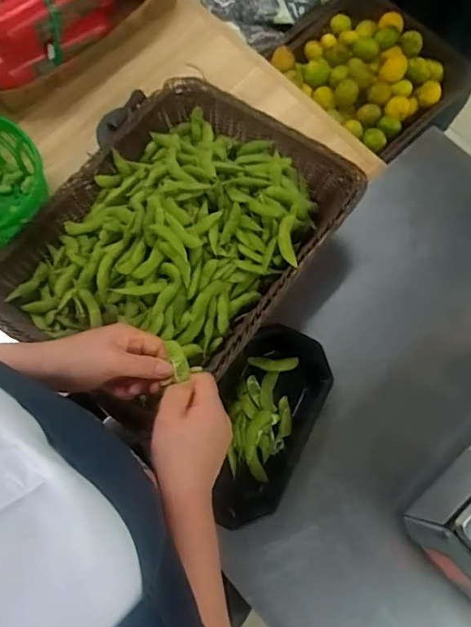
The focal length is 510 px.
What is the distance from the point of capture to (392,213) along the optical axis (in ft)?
2.21

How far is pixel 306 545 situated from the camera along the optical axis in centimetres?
54.1

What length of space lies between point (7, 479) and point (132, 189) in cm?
43.5

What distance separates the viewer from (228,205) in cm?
59.1

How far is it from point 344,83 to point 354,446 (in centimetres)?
66.1

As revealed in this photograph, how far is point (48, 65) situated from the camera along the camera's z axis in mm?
682

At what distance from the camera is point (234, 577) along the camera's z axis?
53.0 centimetres

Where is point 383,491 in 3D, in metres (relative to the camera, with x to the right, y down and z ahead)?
(0.168, 0.205, 0.570)

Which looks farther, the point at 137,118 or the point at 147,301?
the point at 137,118

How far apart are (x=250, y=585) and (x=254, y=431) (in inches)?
6.42

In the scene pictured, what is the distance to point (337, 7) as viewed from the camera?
3.398 feet

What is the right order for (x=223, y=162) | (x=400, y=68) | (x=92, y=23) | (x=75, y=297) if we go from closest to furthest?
1. (x=75, y=297)
2. (x=223, y=162)
3. (x=92, y=23)
4. (x=400, y=68)

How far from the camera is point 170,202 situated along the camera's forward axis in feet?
1.91

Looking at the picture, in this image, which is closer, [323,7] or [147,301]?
[147,301]

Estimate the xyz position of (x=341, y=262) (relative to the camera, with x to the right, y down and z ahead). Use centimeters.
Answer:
(13.4, -6.1, 65.8)

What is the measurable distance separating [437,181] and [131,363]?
1.556ft

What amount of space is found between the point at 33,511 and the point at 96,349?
209 mm

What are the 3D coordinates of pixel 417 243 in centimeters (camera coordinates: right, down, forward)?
(23.1, -8.5, 66.2)

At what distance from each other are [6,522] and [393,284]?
53.7cm

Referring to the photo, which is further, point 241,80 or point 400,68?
point 400,68

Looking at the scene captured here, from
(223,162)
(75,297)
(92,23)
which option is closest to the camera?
(75,297)

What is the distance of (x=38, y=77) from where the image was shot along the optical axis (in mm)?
688

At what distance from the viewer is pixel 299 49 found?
3.293 feet
